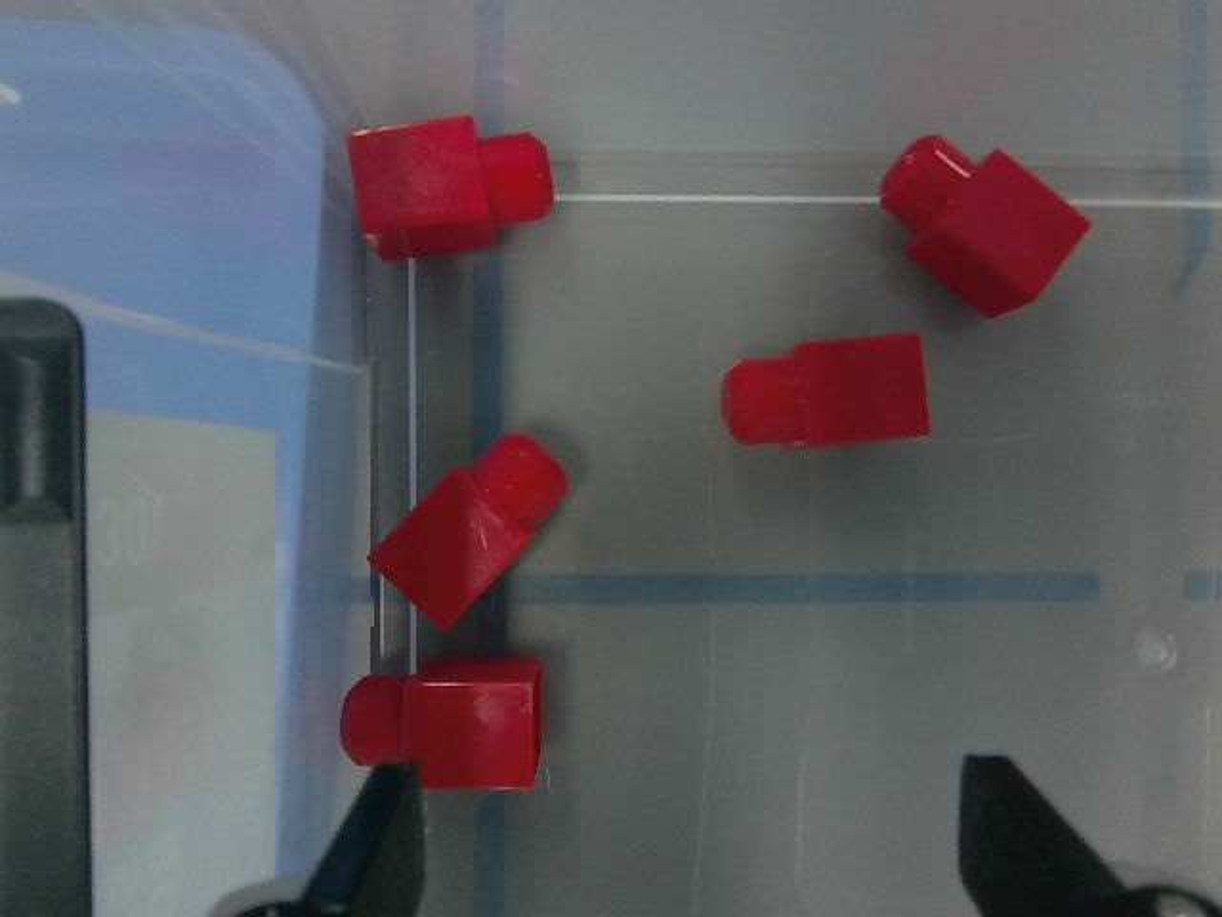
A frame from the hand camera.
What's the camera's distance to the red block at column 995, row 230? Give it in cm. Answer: Roughly 26.2 cm.
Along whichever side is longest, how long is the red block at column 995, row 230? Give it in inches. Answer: Roughly 2.3 in.
